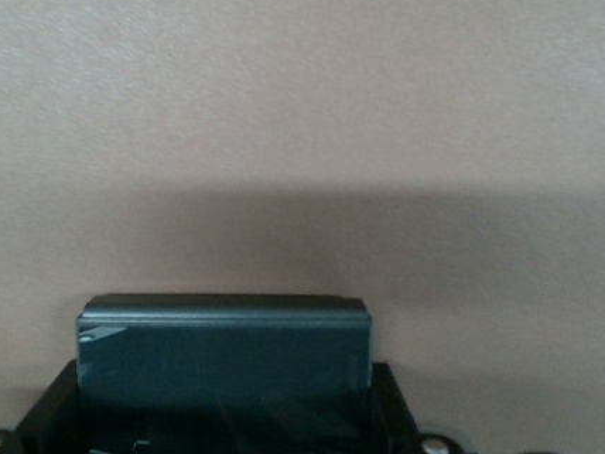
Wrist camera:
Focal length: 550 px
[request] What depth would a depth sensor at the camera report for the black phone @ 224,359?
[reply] 13.3 centimeters
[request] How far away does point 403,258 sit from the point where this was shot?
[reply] 15.0 centimeters
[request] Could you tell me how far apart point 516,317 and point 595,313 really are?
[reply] 2.2 centimeters
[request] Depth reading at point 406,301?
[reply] 15.2 centimeters
